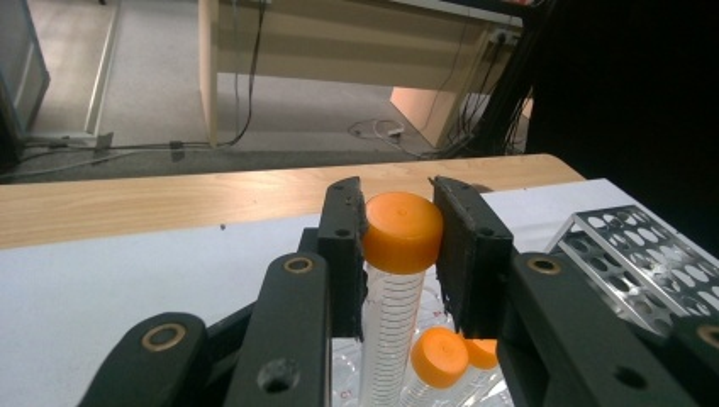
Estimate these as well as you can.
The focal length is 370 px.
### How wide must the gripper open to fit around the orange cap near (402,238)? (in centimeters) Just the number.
1.8

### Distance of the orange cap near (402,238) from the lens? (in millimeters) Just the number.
92

